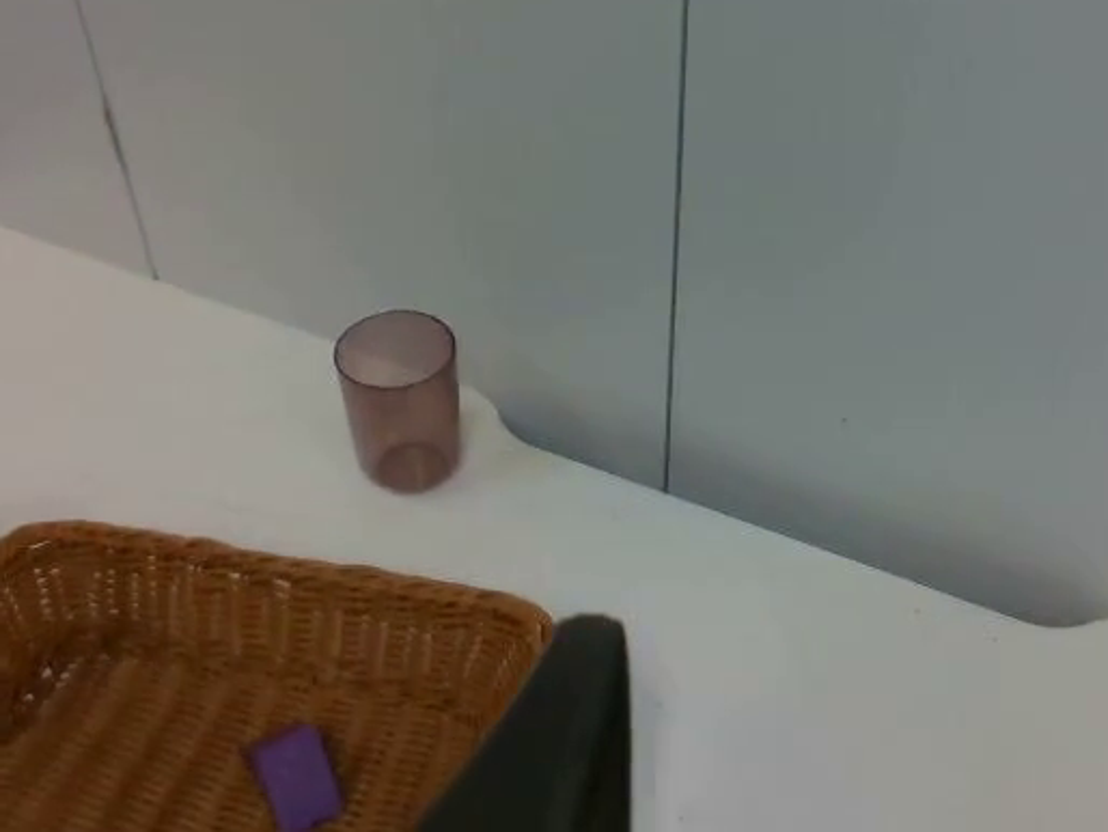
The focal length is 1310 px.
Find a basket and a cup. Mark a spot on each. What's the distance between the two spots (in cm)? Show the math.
Basket: at (218, 649), depth ~ 69.5 cm
Cup: at (399, 399), depth ~ 75.3 cm
Offset across the image ~ 15.3 cm
Depth offset = 75.3 - 69.5 = 5.8 cm
Distance = sqrt(offset across the image**2 + depth offset**2) = sqrt(15.3**2 + 5.8**2) = 16.4 cm
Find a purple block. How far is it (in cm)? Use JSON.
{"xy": [292, 774], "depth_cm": 62.3}
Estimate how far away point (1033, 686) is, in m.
0.732
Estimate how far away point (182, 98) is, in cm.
84.0
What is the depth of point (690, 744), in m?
0.691
